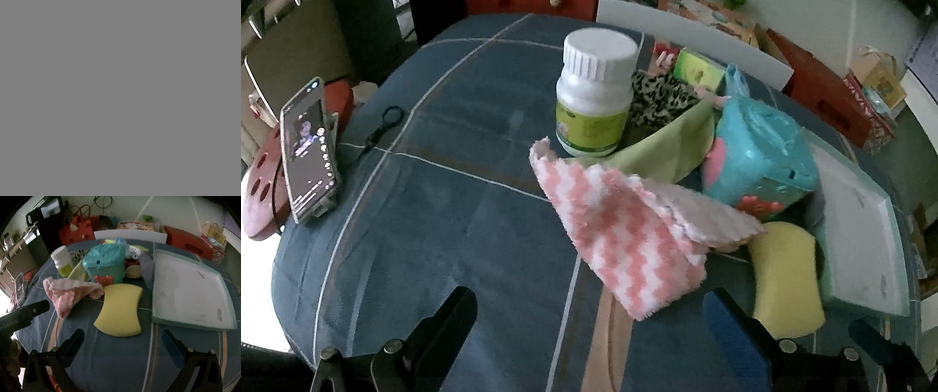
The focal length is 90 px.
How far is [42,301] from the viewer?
0.337 feet

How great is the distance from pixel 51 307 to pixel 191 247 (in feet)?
2.38

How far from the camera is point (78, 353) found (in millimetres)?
142

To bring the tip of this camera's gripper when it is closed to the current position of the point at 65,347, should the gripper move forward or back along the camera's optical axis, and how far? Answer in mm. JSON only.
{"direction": "back", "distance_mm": 65}

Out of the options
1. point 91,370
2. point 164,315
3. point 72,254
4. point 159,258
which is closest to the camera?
point 91,370

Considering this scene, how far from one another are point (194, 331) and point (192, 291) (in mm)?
108

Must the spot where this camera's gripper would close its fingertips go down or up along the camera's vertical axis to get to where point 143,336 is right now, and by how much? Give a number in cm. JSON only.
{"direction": "down", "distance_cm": 2.5}

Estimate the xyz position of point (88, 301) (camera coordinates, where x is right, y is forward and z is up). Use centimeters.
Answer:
(-7.7, 20.1, 0.1)

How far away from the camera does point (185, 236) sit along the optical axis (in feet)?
1.13

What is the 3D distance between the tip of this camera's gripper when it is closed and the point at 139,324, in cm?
2.7

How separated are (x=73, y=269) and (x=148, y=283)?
0.19 m

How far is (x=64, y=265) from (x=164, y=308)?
0.27 metres

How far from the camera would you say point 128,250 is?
0.25 meters

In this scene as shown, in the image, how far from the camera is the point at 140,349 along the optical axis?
0.468 ft

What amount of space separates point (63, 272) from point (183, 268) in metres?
0.37

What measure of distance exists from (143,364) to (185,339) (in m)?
0.09

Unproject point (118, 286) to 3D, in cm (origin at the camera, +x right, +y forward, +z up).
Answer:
(-0.6, 17.9, 3.1)

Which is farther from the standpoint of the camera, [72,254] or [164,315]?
[72,254]

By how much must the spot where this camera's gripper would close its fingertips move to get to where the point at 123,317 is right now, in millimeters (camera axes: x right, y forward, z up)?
(2, 17, 13)

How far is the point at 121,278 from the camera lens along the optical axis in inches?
7.50

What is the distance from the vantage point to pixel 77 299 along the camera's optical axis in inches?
7.15

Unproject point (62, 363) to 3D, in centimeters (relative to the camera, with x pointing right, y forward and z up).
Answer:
(-4.8, 5.0, -4.9)

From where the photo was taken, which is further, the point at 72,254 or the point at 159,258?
the point at 159,258

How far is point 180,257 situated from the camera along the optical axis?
0.24 meters

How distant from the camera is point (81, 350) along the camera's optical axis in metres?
0.14

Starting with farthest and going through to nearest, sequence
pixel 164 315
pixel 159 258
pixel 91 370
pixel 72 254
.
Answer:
pixel 159 258 > pixel 72 254 > pixel 164 315 > pixel 91 370

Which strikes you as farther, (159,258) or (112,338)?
(159,258)
